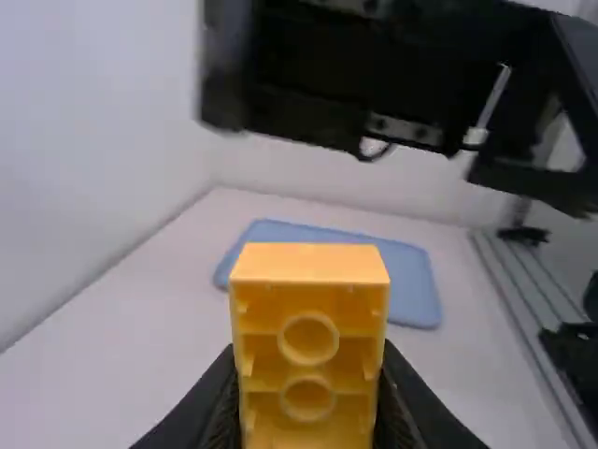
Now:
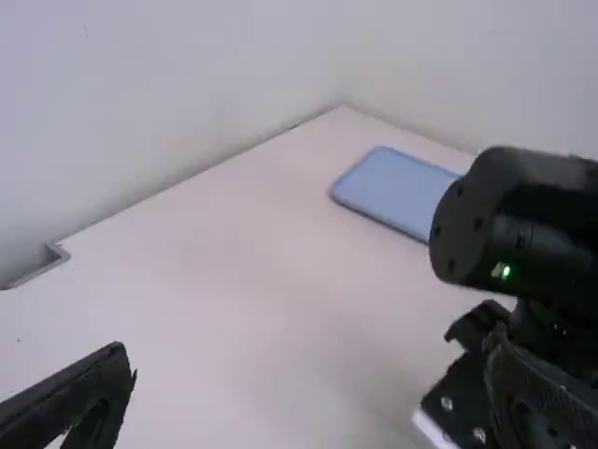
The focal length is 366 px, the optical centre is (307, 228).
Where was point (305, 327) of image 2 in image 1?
hidden
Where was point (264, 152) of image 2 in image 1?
[144, 252]
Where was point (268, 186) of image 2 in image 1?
[151, 287]
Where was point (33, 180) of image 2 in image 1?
out of view
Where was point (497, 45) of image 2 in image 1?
hidden
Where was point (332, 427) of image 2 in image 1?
out of view
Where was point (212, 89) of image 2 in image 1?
[72, 208]
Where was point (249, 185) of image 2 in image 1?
[131, 292]
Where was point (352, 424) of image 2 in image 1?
out of view
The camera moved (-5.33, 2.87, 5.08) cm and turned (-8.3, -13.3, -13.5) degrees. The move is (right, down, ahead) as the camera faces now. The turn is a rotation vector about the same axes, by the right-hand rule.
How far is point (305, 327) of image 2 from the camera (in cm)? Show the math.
Match in image 1: hidden, so can't triangulate
Depth by eye ≈ 37.1 cm
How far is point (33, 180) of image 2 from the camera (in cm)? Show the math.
Match in image 1: out of view, so can't triangulate
Depth by eye ≈ 36.6 cm
